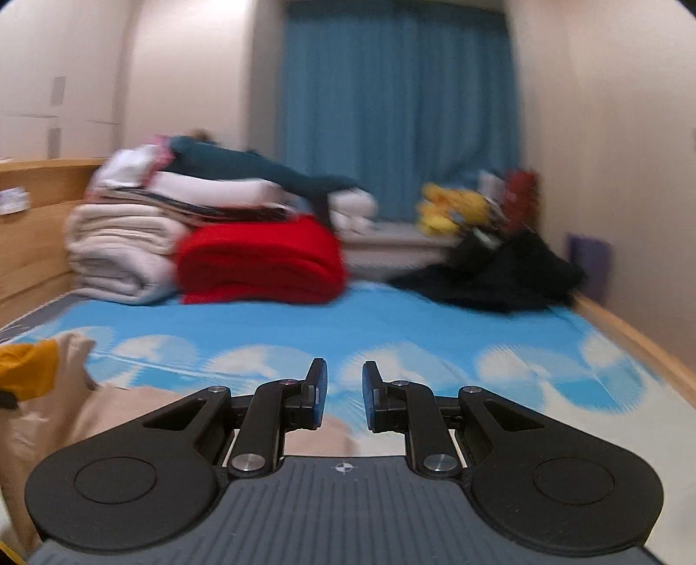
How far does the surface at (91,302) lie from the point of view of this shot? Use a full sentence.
In this image, the depth of the surface at (91,302) is roughly 104.7 cm.
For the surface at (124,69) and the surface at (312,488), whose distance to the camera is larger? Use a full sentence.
Measured from the camera, the farther of the surface at (124,69) and the surface at (312,488) is the surface at (124,69).
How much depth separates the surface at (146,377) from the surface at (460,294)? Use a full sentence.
The surface at (460,294) sits deeper in the scene than the surface at (146,377), by 41.9 cm.
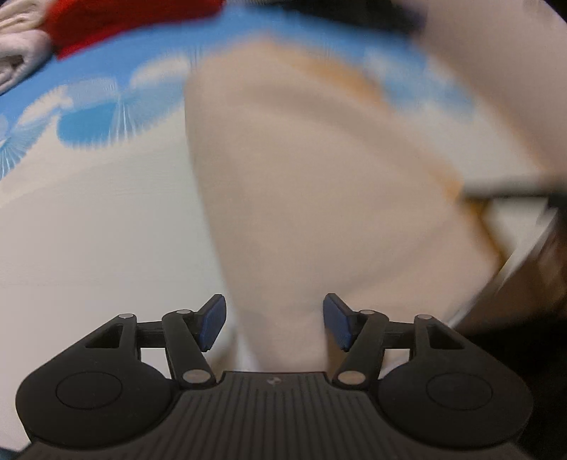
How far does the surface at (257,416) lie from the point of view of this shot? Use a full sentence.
In this image, the depth of the surface at (257,416) is roughly 4.8 cm.
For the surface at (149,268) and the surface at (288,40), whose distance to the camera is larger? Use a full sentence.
Measured from the camera, the farther of the surface at (149,268) and the surface at (288,40) is the surface at (288,40).
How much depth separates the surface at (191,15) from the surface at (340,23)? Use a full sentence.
The surface at (340,23) sits deeper in the scene than the surface at (191,15), by 14.4 cm.
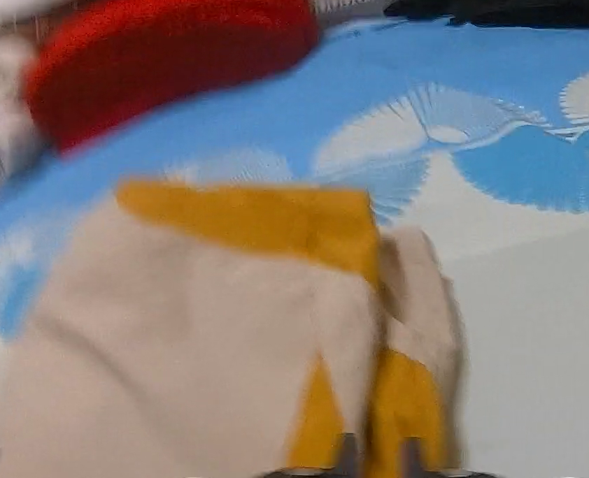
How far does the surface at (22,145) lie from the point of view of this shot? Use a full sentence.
In this image, the depth of the surface at (22,145) is roughly 105.0 cm.
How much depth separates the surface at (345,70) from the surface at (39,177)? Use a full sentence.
The surface at (39,177) sits deeper in the scene than the surface at (345,70), by 18.8 cm.
